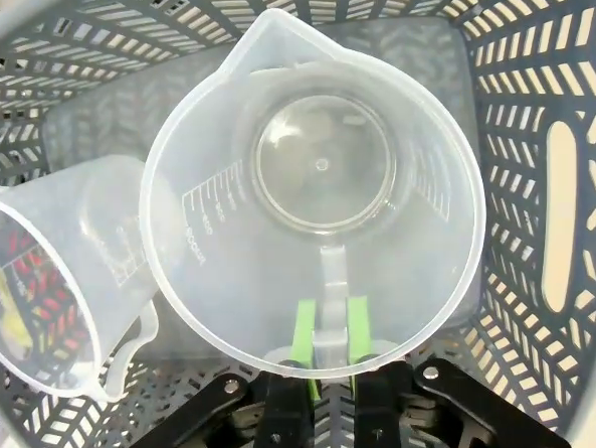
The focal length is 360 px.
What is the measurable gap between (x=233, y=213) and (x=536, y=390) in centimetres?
17.6

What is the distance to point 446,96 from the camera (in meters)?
0.186

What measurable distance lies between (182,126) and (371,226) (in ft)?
0.390

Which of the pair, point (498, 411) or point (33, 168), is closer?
point (498, 411)

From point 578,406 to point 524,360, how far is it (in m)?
0.053

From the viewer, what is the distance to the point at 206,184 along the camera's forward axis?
13.2cm

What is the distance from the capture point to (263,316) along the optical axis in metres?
0.126

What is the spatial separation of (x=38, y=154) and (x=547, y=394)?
33.9cm

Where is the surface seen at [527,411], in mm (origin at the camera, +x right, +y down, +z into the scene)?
(120, 98, 146)

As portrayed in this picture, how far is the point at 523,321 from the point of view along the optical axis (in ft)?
0.543

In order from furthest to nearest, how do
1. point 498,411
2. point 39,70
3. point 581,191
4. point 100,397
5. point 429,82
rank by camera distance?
point 429,82 → point 100,397 → point 39,70 → point 581,191 → point 498,411

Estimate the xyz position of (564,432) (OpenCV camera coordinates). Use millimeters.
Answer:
(123, 96, 116)

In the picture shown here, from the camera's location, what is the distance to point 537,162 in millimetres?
137

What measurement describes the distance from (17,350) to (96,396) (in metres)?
0.048

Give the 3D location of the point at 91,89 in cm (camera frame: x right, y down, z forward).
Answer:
(-13.2, -8.6, 19.6)

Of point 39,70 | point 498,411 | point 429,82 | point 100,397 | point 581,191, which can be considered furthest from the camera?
point 429,82

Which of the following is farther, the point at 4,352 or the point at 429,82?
the point at 429,82

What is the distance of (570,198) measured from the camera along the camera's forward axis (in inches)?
4.55

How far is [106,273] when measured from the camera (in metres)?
0.129

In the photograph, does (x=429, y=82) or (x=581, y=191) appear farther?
(x=429, y=82)

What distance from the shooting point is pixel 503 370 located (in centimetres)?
17.8

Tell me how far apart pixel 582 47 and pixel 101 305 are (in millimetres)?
198

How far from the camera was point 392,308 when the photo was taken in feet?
0.396
